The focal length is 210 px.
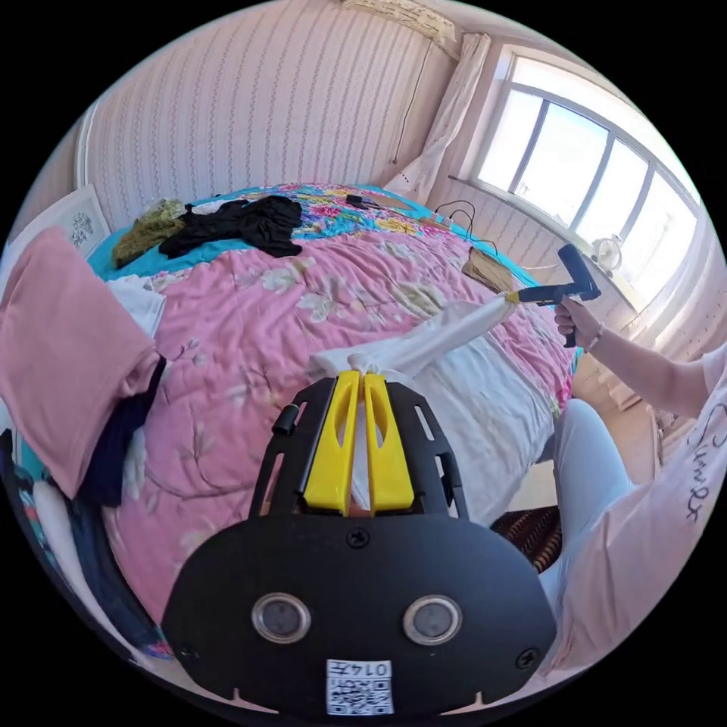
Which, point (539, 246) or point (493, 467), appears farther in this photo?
point (539, 246)

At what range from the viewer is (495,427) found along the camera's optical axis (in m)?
0.301

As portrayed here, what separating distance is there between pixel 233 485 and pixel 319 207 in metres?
1.028

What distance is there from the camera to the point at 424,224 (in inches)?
35.48

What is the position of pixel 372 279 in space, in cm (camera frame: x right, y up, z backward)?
(1.9, 21.5, -47.2)

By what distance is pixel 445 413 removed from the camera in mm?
299

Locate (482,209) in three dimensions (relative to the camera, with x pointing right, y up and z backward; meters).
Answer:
(0.905, 1.241, -1.208)

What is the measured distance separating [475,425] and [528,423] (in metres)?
0.135

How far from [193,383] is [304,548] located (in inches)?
12.04

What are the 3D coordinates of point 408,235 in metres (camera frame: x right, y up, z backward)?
(0.169, 0.523, -0.722)

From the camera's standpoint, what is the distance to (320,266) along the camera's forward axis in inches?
17.71

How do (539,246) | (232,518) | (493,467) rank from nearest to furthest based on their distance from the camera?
(232,518)
(493,467)
(539,246)

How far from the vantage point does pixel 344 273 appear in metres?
0.457

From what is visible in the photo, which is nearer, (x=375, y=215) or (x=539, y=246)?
(x=375, y=215)

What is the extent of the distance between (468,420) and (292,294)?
383mm

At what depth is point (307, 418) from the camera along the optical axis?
87mm

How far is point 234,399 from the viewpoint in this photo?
246 mm

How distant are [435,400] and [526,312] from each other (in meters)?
0.555

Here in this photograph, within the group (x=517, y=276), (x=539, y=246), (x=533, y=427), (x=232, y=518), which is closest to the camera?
(x=232, y=518)

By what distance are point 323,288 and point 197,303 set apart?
256 mm

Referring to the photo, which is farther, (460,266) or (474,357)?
(460,266)

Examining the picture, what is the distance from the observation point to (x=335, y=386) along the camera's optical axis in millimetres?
108

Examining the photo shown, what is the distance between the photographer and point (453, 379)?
1.118 ft
